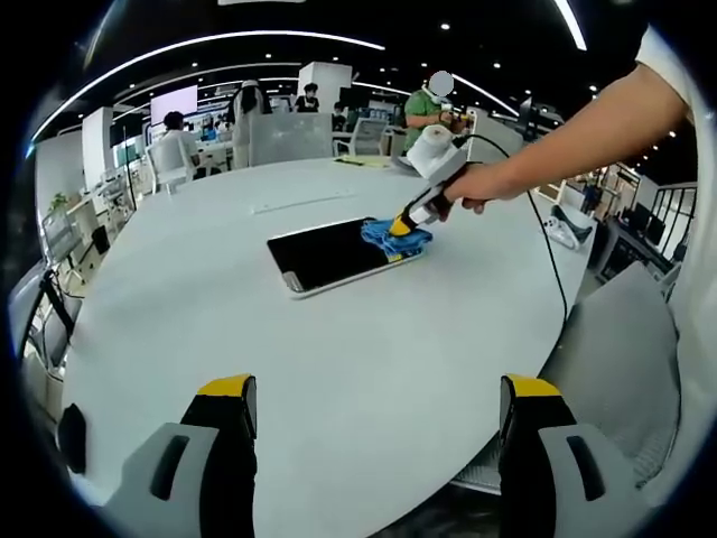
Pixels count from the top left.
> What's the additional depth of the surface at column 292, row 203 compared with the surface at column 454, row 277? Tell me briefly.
Depth difference is 19.4 centimetres.
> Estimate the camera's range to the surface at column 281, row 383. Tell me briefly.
Estimated at 20.2 centimetres.
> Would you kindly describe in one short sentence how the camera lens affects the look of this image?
The image has strong fisheye distortion, with dark, curved edges around the view.
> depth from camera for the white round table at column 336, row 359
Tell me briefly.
23.4 centimetres from the camera.
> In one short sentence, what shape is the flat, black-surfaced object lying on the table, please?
It is a rectangle with rounded corners.
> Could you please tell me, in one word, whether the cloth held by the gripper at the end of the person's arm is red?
Blue.
